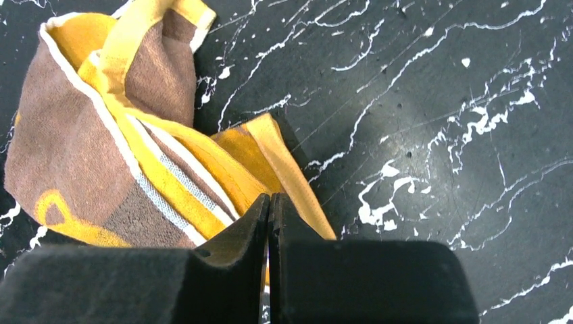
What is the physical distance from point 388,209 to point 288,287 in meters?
0.15

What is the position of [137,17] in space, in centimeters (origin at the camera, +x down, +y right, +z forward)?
(-8.2, -8.3, 16.1)

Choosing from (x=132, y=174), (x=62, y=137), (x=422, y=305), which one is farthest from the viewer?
(x=62, y=137)

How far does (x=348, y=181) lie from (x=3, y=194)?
0.30m

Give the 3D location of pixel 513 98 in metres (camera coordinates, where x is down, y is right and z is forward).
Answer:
(-0.036, 0.124, 0.159)

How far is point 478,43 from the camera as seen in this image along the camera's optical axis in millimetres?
160

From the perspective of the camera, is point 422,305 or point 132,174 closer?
point 422,305

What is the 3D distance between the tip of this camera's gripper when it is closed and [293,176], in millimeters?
33

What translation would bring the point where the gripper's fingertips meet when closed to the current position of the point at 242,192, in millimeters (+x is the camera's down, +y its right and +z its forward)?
(0, -19, 33)

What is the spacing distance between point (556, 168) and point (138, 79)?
239 millimetres

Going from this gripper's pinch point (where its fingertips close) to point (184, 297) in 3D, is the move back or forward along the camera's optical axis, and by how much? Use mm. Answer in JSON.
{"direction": "back", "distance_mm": 113}

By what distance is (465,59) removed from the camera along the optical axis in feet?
0.53

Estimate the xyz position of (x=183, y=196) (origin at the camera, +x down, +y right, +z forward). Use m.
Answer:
(0.020, -0.065, 0.183)

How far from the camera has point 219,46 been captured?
7.73 inches

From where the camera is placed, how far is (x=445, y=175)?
0.17 metres

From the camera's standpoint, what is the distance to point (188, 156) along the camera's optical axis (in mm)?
180

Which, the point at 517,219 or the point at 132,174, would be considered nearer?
the point at 517,219

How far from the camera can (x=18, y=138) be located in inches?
8.51

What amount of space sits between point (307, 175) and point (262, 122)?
4.5 centimetres

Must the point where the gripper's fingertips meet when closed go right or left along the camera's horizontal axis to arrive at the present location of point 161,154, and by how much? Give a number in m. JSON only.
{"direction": "left", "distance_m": 0.070}

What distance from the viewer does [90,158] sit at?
0.20 m

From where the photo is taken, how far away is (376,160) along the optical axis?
17.9 centimetres

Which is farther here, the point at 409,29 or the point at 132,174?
the point at 132,174

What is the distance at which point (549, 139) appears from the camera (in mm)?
156

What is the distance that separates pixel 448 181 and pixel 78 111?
252 mm

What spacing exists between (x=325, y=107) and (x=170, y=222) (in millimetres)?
121

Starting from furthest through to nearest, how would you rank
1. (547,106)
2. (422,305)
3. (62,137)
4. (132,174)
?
1. (62,137)
2. (132,174)
3. (547,106)
4. (422,305)
